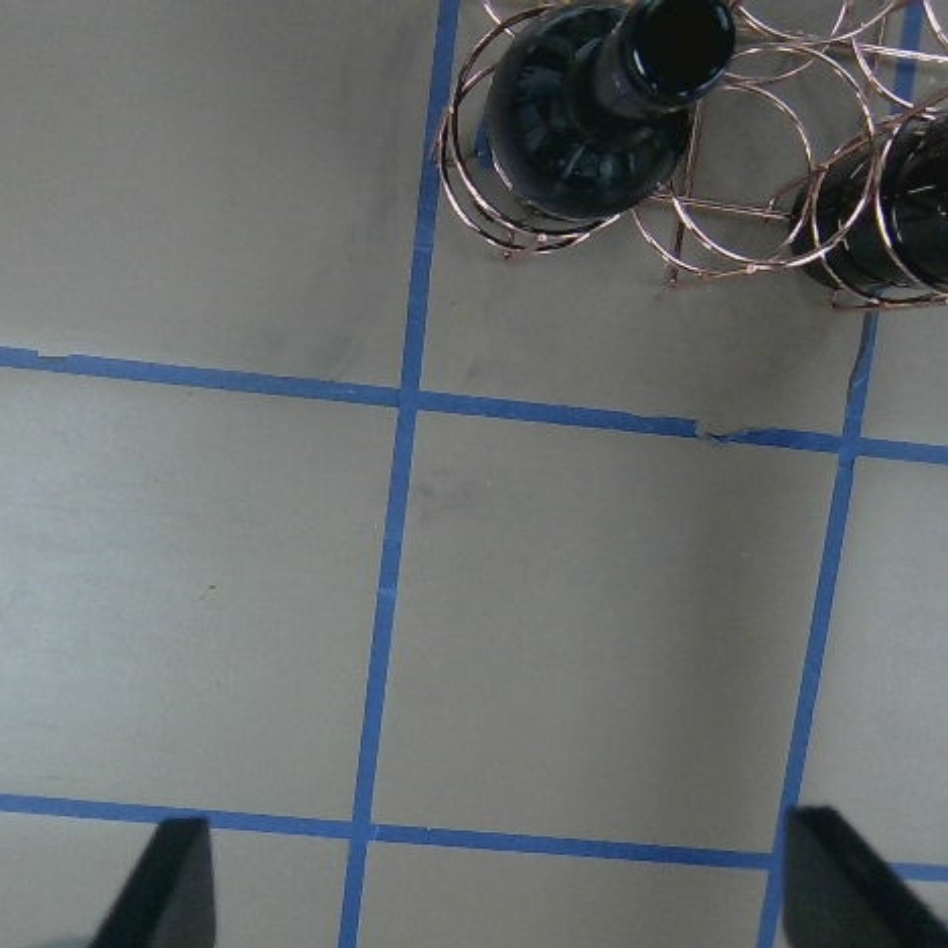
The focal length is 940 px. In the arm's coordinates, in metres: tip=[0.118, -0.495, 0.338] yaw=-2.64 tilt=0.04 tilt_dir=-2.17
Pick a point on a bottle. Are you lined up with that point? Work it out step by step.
Bottle: pixel (594, 90)
Going straight down, the gripper lands at: (421, 550)
Offset right in the image ~ 0.043 m
Offset up in the image ~ 0.162 m
Image right, in the arm's axes = (cos(yaw), sin(yaw)) = (cos(-2.64), sin(-2.64)) = (-0.877, -0.481)
Image up, in the arm's axes = (-sin(yaw), cos(yaw)) = (0.481, -0.877)
Move = offset right * image right + offset up * image up = 0.043 * (-0.877, -0.481) + 0.162 * (0.481, -0.877) = (0.040, -0.163) m
Goal = tip + move = (0.118, -0.495) + (0.040, -0.163) = (0.158, -0.658) m
Distance to move = sqrt(0.040**2 + (-0.163)**2) = 0.168 m
Lined up (within 0.02 m)? 0.168 >= 0.02, so no
